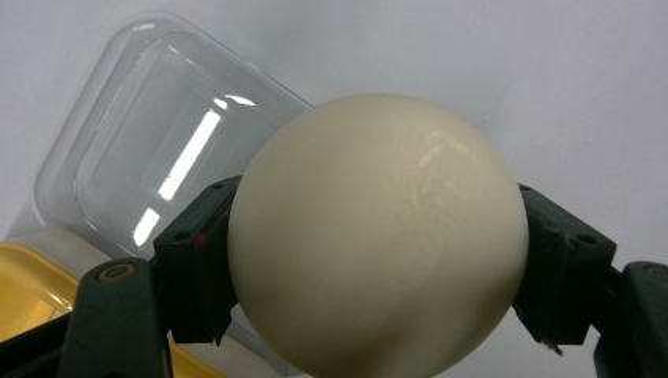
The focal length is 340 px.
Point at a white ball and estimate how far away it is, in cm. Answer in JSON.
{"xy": [378, 233], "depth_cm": 6.6}
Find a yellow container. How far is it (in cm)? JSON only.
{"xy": [38, 287], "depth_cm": 11.5}
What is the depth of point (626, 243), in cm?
13.9
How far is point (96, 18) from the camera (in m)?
0.139
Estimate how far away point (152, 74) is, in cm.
14.0
